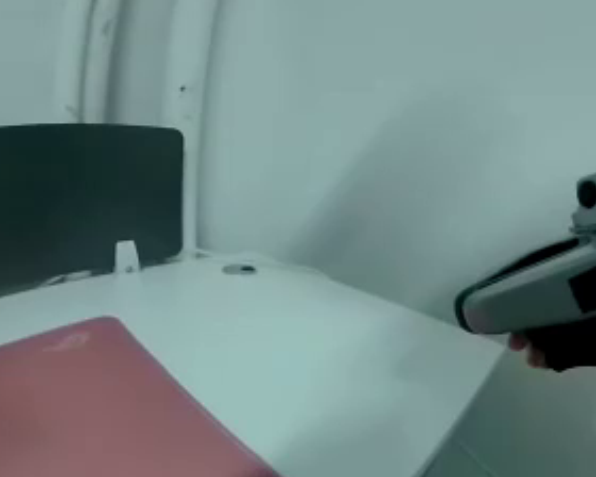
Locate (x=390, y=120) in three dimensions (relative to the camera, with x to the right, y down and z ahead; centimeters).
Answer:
(16.2, -22.2, 59.3)

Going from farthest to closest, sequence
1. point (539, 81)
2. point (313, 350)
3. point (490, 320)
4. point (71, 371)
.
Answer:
point (539, 81)
point (313, 350)
point (71, 371)
point (490, 320)

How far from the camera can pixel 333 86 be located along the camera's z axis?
664 millimetres

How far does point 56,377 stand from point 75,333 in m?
0.095

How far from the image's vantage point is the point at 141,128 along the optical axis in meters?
0.551

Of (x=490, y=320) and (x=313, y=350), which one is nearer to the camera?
(x=490, y=320)

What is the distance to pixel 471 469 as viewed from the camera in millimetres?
464

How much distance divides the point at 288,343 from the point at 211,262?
36.2cm

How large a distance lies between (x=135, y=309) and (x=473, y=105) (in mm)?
603

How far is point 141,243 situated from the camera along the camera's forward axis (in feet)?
1.922

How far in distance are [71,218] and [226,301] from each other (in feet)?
0.964

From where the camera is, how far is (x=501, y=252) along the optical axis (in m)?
0.475

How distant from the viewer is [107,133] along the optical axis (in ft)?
1.678

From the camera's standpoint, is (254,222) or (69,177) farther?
(254,222)

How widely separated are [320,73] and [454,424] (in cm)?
68.7

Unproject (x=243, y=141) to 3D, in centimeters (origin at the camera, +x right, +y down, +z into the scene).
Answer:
(-13.1, -23.6, 81.3)

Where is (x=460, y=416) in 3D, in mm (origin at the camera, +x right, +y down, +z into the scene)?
(148, 155, 235)

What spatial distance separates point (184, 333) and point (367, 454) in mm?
254

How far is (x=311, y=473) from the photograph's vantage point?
0.170 meters

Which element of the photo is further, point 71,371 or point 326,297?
point 326,297

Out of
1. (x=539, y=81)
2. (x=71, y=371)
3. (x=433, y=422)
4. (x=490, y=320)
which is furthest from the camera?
(x=539, y=81)

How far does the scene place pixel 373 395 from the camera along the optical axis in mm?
263

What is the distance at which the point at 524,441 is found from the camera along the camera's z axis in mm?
411
